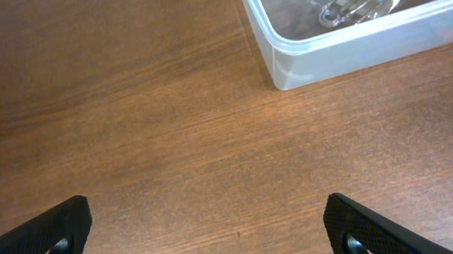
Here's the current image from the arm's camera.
**Question:** To center the container near (x=312, y=52) on the gripper's axis, what sideways and vertical motion is required?
**Answer:** 66 millimetres right and 42 millimetres up should do it.

**Question:** How much further along its pointing direction must the tool tip go to reach the level of the container near (x=312, y=52)?
**Answer:** 88 millimetres.

